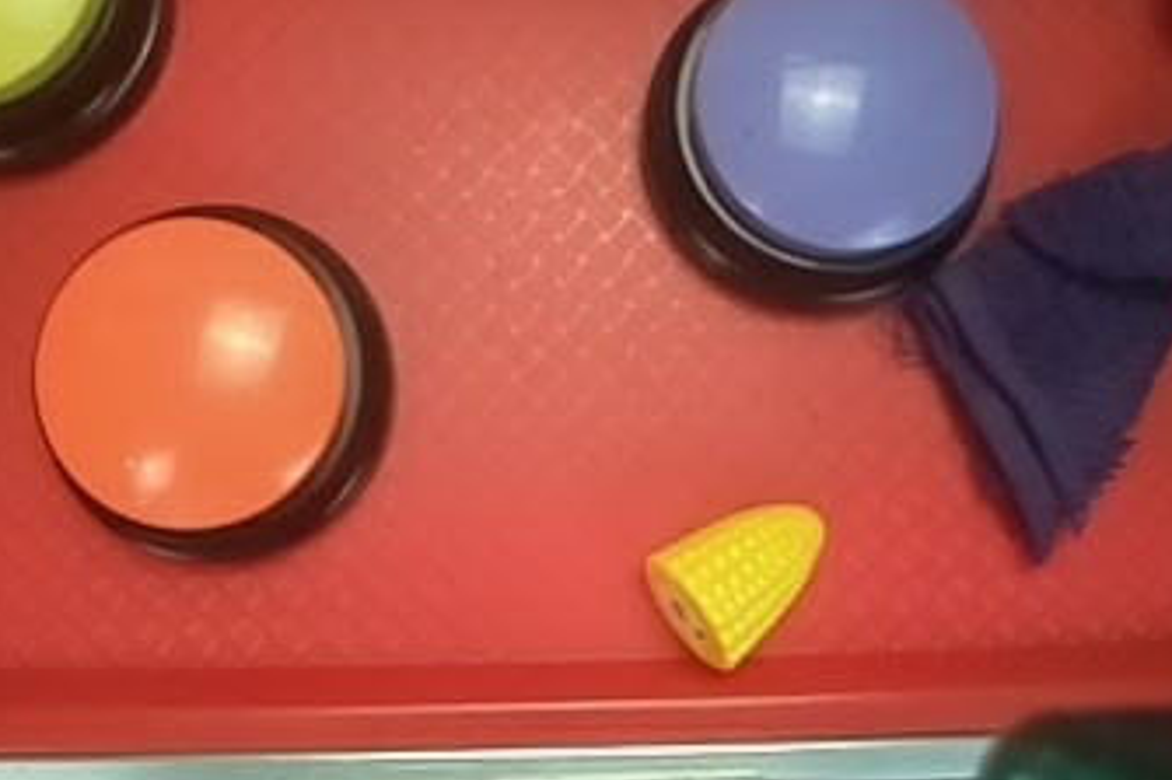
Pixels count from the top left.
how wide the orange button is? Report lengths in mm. 68 millimeters
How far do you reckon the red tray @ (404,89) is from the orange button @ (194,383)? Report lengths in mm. 95 millimeters
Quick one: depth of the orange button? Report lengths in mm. 249 millimeters
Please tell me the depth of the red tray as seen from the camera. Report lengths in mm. 287 millimeters
